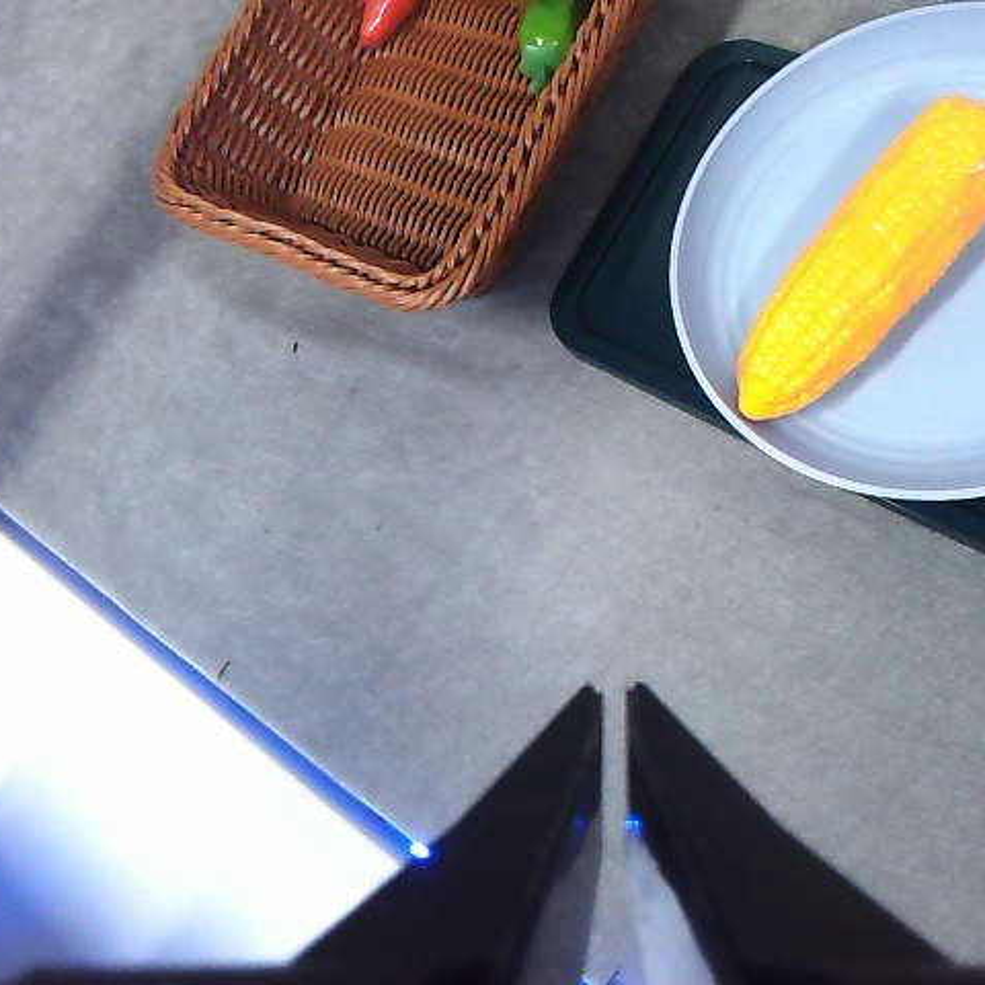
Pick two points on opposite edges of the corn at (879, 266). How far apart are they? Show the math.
Actual size ≈ 4.2 cm
Edges: (828, 224), (918, 299)
Size in the image = sqrt((918 - 828)^2 + (299 - 224)^2) = 117 px
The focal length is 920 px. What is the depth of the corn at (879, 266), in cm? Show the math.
Depth = focal length * actual size / size in the image = 920 * 4.2 / 117 = 33.0 cm
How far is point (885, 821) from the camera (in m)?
0.320
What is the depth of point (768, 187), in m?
0.391
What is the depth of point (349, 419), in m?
0.439
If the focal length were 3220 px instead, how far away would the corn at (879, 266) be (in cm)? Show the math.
Depth = focal length * actual size / size in the image = 3220 * 4.2 / 117 = 115.6 cm
